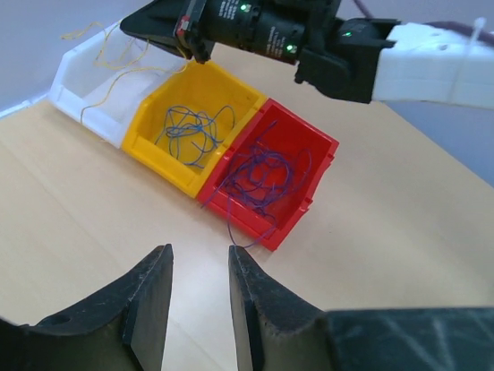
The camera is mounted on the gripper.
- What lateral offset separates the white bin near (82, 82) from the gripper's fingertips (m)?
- 0.178 m to the left, more or less.
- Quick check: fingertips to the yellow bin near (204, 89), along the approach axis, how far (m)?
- That'd be 0.391 m.
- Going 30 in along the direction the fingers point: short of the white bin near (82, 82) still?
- No
